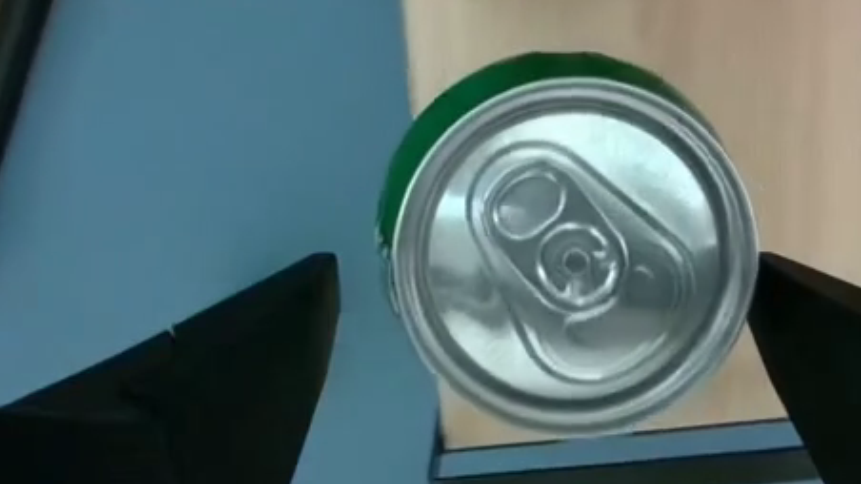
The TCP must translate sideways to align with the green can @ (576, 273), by 0.4 cm right.
